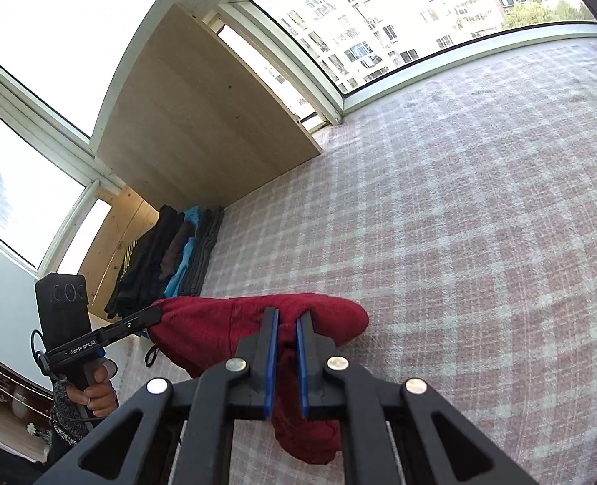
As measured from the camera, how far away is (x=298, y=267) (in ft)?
1.131

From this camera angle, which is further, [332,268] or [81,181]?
[81,181]

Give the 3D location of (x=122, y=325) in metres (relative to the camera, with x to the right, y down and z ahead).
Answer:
(-0.170, 0.080, 0.201)

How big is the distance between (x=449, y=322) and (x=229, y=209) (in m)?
0.525

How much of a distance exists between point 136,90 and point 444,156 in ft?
1.852

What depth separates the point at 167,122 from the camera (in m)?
0.452

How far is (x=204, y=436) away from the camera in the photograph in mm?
47

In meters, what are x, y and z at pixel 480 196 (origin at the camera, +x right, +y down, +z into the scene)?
(0.189, -0.049, 0.219)

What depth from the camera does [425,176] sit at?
280 millimetres

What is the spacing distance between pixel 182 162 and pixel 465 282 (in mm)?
579

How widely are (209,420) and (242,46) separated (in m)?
0.524

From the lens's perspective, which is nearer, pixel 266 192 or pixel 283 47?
pixel 283 47

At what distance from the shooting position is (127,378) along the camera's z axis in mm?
577

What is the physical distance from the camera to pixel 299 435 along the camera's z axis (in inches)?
4.61

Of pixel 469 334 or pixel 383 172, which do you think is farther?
pixel 383 172

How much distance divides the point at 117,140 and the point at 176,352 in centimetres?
59.1

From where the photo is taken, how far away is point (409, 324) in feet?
0.688

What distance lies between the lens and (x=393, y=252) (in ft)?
0.852

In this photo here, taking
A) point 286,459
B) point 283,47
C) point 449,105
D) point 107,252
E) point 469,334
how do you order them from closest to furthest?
point 469,334, point 286,459, point 449,105, point 283,47, point 107,252

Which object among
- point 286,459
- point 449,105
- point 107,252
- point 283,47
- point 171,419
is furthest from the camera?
point 107,252

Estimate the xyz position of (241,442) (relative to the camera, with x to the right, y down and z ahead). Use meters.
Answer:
(-0.067, 0.243, 0.242)

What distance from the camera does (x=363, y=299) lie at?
10.05 inches

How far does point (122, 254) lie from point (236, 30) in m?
0.691
